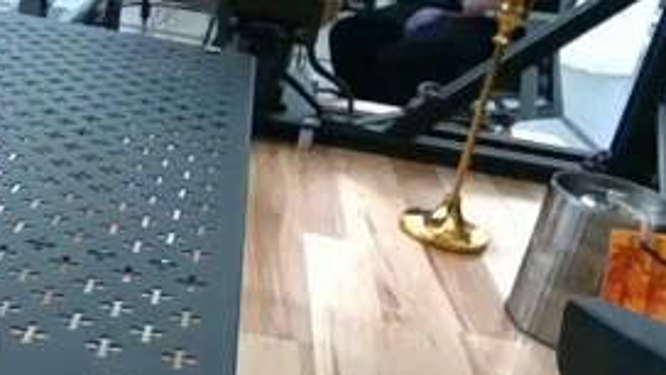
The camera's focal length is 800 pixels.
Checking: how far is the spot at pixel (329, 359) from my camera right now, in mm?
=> 429mm
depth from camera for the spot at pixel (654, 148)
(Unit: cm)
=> 79.9cm
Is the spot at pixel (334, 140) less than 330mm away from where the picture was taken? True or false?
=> false
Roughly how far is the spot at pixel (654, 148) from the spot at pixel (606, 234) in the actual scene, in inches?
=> 14.5in
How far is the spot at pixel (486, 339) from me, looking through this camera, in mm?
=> 492mm
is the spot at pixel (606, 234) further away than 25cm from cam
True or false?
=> true
